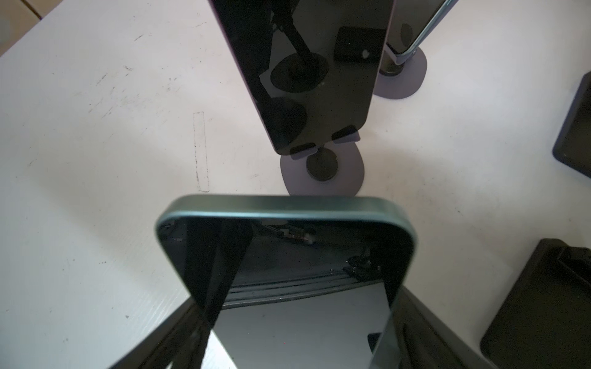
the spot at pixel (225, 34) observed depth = 0.08 metres.
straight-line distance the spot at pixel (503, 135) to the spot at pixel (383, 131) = 0.12 metres.
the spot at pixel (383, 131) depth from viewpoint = 0.22 metres.
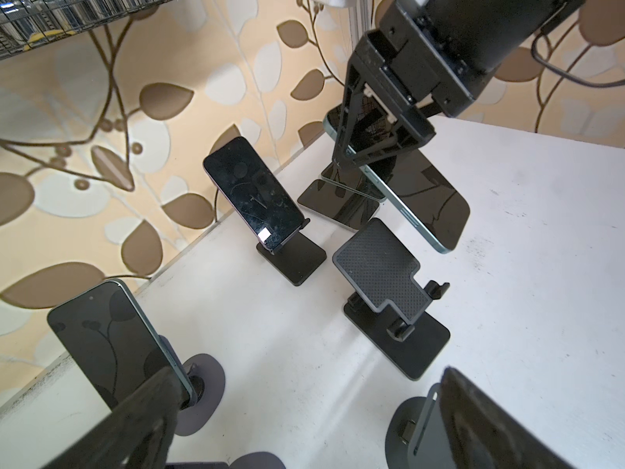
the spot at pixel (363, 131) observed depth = 0.22 metres.
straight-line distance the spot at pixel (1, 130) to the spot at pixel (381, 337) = 0.51 metres.
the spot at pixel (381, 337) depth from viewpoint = 0.32 metres.
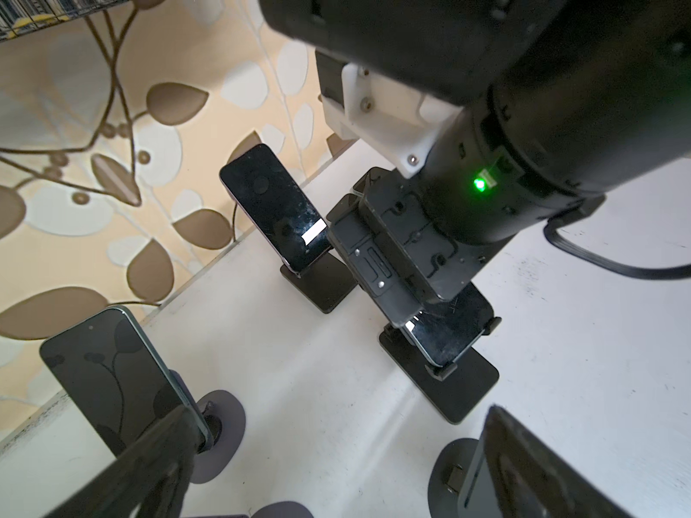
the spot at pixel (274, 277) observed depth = 0.45 metres.
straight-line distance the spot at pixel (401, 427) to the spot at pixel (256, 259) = 0.32 metres.
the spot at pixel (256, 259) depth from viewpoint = 0.48 metres.
